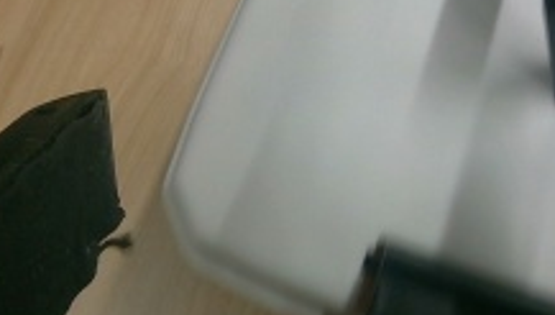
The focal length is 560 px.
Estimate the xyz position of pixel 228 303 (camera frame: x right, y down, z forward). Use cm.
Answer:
(-2.2, 6.8, 26.9)

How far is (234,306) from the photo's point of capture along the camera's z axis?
0.27m

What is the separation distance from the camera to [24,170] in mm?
74

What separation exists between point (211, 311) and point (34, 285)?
199 millimetres

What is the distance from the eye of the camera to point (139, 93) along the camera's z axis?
30.2cm

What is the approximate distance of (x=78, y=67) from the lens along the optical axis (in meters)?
0.31

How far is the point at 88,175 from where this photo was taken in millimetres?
91

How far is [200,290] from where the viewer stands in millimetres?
272

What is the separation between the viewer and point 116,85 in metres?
0.30

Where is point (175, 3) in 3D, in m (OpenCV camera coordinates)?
(-0.058, -0.088, 0.314)

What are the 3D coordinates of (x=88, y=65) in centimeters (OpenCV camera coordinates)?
(-10.5, -5.2, 30.9)

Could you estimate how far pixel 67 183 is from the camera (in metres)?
0.09

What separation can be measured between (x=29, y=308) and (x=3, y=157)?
0.79 inches

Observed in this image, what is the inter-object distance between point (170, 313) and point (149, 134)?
9.0cm

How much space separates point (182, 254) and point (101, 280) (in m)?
0.04

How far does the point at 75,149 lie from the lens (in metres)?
0.09
